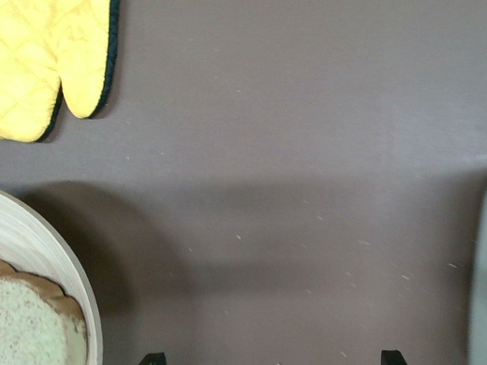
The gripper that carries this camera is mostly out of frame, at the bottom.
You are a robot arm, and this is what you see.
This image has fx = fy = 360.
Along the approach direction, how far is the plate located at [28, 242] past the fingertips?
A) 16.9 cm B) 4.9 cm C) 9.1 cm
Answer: A)
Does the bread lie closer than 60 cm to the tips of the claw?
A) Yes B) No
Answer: A)
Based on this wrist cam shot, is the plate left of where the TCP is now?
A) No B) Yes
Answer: B)
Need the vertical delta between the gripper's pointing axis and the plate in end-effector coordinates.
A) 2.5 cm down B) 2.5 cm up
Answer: B)
